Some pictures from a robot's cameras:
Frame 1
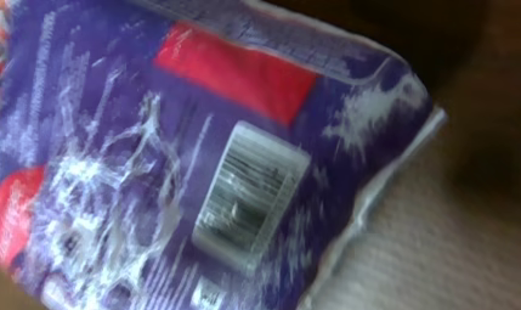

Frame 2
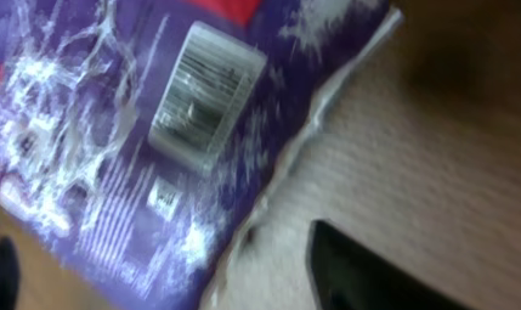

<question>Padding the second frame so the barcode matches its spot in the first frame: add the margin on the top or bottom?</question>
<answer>top</answer>
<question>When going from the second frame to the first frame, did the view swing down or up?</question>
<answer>up</answer>
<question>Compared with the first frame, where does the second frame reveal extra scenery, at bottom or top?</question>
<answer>bottom</answer>
